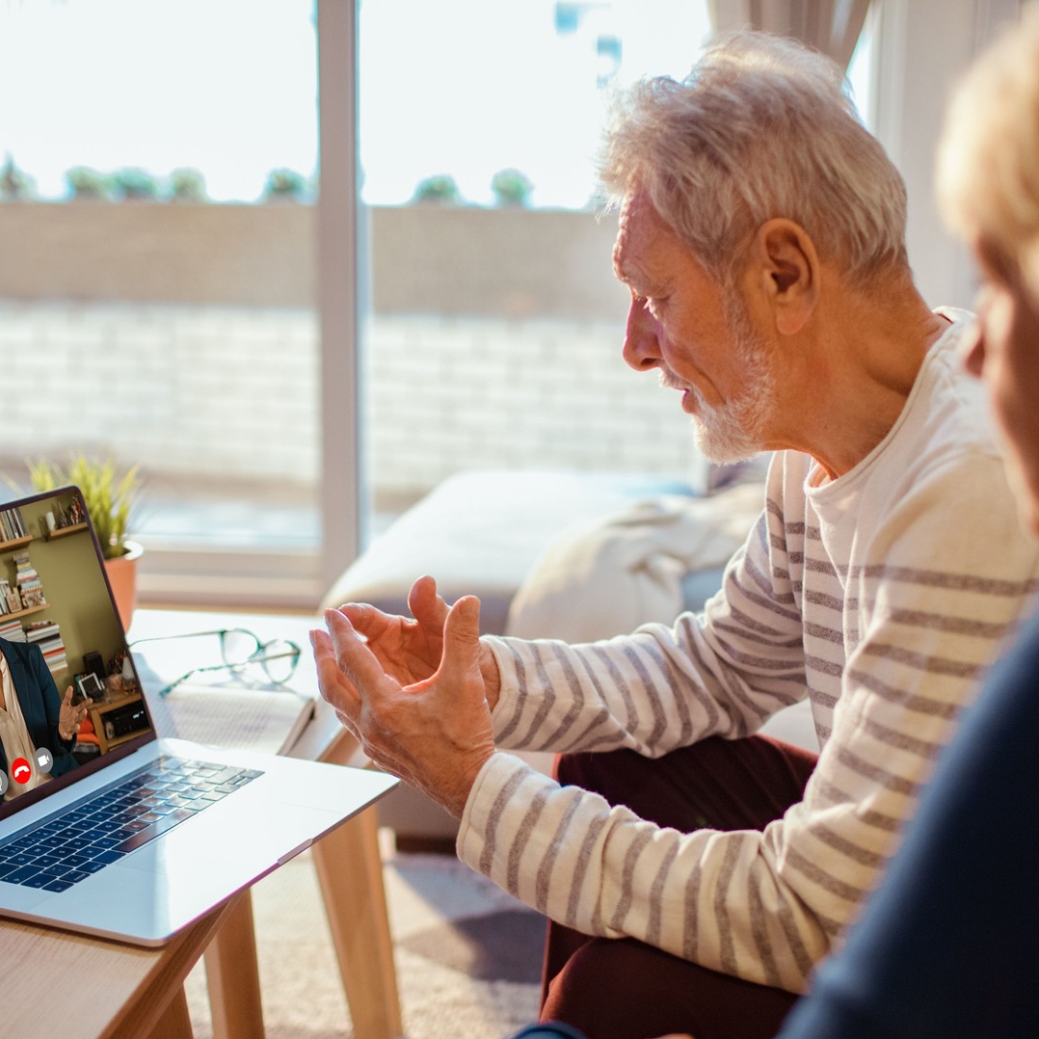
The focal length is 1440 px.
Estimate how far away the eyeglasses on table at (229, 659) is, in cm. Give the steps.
Edges: (147, 659), (301, 649)
True size ≈ 18.1 cm
Size in the image = √((301 − 147)² + (659 − 649)²) = 154 px
Distance = focal length × true size ÷ size in the image = 1440 × 18.1 ÷ 154 = 169.2 cm
